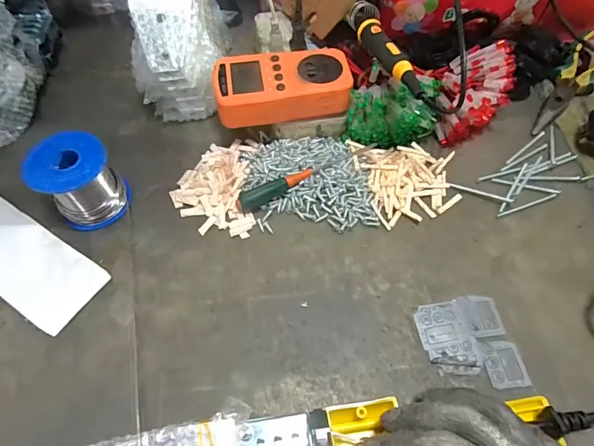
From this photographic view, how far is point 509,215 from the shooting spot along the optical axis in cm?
36.9

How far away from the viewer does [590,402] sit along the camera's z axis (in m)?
0.288

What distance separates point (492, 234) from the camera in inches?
14.09

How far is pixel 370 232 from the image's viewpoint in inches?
14.09

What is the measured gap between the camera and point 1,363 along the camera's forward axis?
29.7 cm

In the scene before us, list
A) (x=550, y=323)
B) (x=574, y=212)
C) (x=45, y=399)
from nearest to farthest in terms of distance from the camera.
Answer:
(x=45, y=399) → (x=550, y=323) → (x=574, y=212)

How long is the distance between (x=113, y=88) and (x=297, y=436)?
1.411 feet

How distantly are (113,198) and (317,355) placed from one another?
0.225 metres

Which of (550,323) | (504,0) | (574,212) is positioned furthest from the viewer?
(504,0)

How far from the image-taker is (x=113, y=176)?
0.354 m

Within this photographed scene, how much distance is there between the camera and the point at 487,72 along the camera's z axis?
1.305ft

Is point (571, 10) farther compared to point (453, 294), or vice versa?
point (571, 10)

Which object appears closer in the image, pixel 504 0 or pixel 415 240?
pixel 415 240

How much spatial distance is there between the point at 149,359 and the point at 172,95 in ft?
0.841

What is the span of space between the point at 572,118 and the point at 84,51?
580 mm

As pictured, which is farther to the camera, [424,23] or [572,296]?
[424,23]

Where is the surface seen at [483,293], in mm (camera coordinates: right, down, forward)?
(156, 59, 330)

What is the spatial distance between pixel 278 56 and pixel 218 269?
8.27 inches

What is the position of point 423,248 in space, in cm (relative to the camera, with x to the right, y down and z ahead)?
(11.3, 2.3, 35.2)

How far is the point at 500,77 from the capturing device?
0.396 meters

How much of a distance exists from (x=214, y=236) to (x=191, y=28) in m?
0.194

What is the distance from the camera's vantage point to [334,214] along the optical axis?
1.197 feet

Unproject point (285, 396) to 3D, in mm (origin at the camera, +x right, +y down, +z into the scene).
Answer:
(-8, 126, 287)
